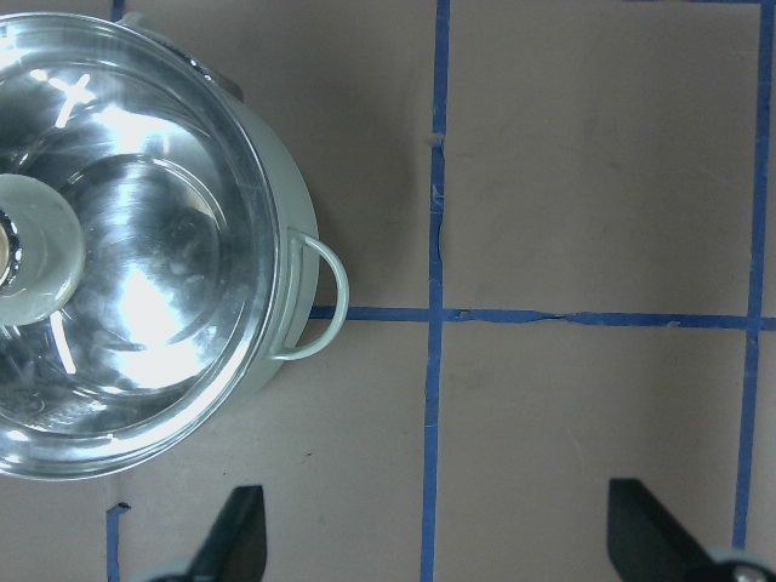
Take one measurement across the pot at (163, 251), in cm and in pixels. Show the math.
Physical size ≈ 20.8 cm
Edges: (173, 46), (173, 444)
Apparent size = 444 − 46 = 398 px
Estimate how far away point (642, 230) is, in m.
0.410
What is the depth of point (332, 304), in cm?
42.0
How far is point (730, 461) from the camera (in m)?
0.417
